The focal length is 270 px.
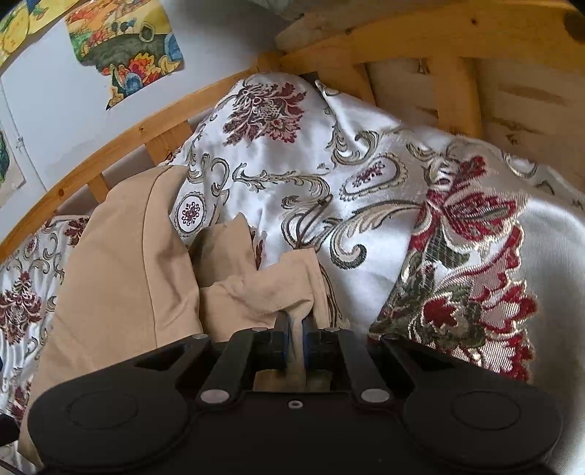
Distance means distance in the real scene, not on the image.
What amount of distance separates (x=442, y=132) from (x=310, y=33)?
1.112 feet

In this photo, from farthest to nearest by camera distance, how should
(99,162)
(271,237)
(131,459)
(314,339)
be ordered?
1. (99,162)
2. (271,237)
3. (314,339)
4. (131,459)

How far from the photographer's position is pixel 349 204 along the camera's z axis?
0.206m

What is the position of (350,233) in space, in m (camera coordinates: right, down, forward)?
(0.033, -0.011, 0.169)

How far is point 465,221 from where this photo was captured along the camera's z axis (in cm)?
10.1

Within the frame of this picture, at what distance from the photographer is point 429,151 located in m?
0.223

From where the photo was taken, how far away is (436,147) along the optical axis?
0.222 metres

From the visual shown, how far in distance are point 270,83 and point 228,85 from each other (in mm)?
177

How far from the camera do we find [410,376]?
2.43 inches

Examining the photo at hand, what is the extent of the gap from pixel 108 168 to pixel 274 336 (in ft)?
2.257

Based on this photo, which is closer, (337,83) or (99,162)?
(337,83)

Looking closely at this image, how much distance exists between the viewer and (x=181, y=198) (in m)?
0.414

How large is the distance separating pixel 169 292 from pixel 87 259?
0.297ft

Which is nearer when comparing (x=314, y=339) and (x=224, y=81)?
(x=314, y=339)

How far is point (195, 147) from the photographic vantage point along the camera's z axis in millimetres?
454

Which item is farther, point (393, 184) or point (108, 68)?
point (108, 68)

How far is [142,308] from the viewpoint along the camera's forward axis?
0.154 m

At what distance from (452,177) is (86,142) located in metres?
0.798

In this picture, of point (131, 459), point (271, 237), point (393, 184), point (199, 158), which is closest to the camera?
point (131, 459)

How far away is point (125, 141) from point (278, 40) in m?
0.442

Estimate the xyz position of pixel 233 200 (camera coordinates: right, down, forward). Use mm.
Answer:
(-79, -64, 331)

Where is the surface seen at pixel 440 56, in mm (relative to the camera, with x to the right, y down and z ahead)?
(141, -192, 192)

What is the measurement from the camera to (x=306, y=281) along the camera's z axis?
0.477ft
